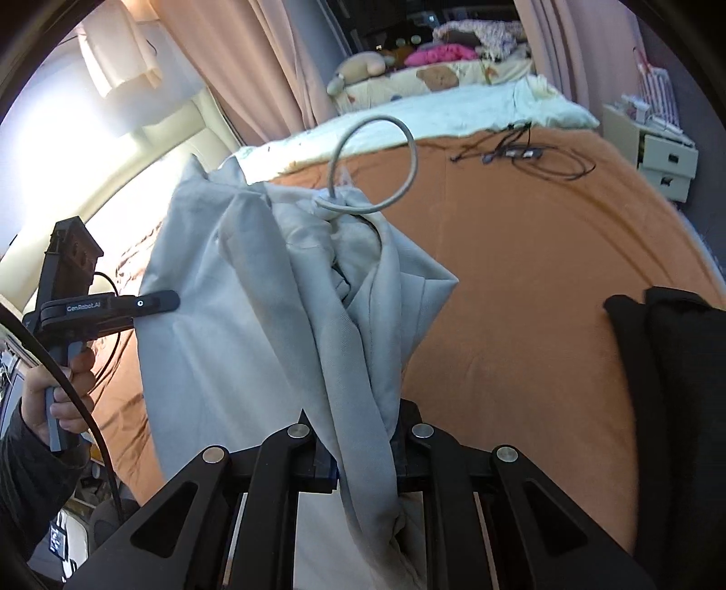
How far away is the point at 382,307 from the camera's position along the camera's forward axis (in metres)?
0.095

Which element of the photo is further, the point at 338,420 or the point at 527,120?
the point at 527,120

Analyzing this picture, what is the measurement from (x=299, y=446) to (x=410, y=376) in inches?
7.01

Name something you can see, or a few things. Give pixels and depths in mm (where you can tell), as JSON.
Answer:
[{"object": "white quilt", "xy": [453, 113]}, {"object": "black garment", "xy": [671, 386]}, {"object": "jacket", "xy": [272, 295], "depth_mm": 88}]

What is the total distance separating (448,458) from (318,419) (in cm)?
4.1

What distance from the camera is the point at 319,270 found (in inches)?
3.89

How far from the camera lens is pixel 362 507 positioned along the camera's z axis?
0.240 feet

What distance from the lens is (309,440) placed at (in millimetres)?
81

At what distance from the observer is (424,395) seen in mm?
230

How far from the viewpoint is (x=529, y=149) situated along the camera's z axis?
17.93 inches

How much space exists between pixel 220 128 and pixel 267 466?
1772mm

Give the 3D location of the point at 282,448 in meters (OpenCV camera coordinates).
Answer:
(-0.024, 0.042, 0.075)

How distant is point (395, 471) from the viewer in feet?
0.245

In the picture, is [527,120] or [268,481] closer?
[268,481]

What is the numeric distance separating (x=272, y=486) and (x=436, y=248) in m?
0.327

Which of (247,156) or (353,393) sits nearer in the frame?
(353,393)

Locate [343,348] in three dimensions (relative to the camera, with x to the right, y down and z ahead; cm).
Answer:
(-0.6, 1.3, 8.6)

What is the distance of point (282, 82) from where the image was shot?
1.037 m
